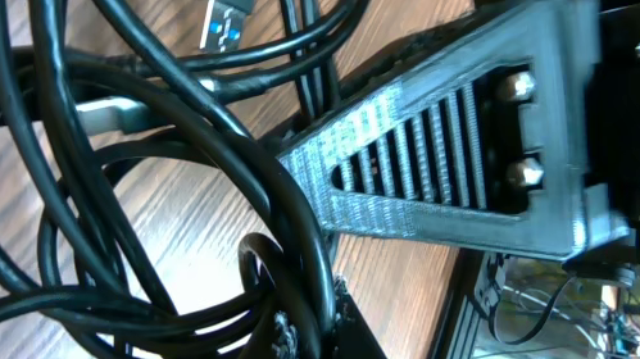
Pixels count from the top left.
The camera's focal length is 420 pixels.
### Work out how far the point at (x=558, y=127) is from the camera's viewpoint. Give it in m.
0.095 m

### Is the point at (x=172, y=22) less than 0.1 m out from the lens? Reply YES or NO.
NO

### From where the camera stands, is the point at (x=191, y=163) or the point at (x=466, y=221) closer?
the point at (x=466, y=221)

### Please tell me the depth of the point at (x=371, y=227) as seen from the camera. Give it in m.
0.097 m

### How much further away from here is the point at (x=631, y=298) than the point at (x=63, y=257) in m?
1.281 m

